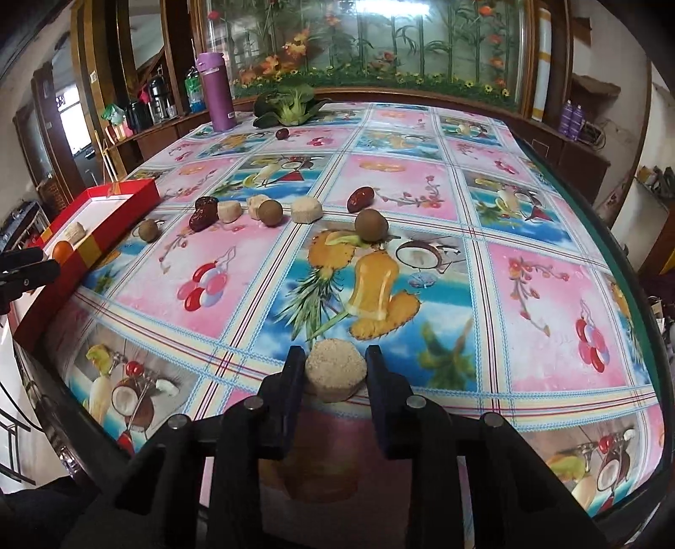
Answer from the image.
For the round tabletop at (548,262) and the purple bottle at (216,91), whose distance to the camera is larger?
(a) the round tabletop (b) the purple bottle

(b) the purple bottle

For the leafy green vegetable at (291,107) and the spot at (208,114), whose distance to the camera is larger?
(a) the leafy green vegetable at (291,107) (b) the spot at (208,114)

(b) the spot at (208,114)

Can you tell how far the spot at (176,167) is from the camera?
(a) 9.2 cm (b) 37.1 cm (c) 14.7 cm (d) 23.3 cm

(b) 37.1 cm

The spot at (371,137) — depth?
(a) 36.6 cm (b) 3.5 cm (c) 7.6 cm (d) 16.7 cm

(a) 36.6 cm

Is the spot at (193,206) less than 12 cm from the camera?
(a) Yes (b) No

(b) No

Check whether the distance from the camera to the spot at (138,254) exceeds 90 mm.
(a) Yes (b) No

(a) Yes

